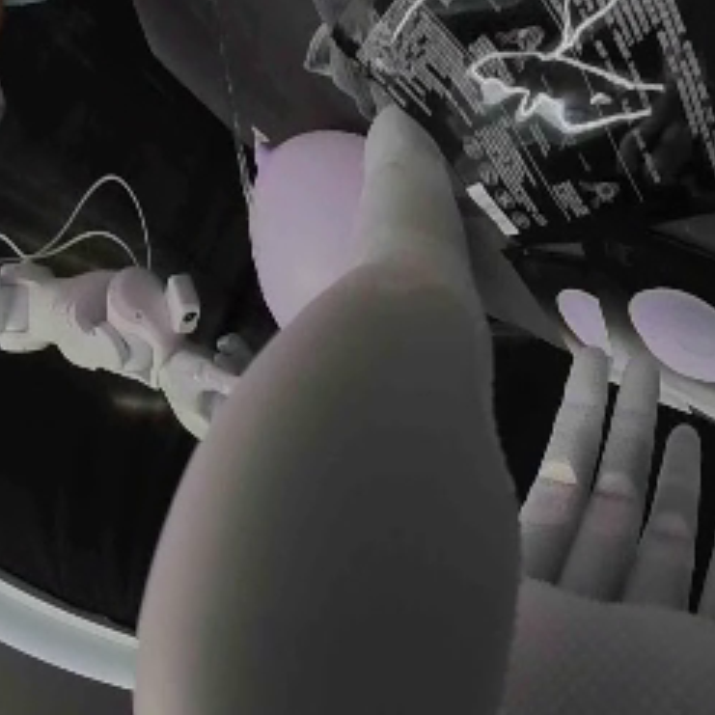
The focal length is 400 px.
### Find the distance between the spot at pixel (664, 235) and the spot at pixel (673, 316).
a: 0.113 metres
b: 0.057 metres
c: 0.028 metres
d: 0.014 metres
b: 0.057 metres

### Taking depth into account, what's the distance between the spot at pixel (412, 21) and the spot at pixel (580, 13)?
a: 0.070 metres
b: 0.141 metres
a: 0.070 metres

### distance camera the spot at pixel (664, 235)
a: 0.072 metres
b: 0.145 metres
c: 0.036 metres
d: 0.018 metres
b: 0.145 metres

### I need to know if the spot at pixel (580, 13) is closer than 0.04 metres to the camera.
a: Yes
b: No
b: No

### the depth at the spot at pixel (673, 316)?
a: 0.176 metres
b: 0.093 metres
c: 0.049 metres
a: 0.176 metres

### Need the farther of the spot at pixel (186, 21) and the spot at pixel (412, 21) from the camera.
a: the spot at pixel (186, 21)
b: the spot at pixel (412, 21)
a: the spot at pixel (186, 21)

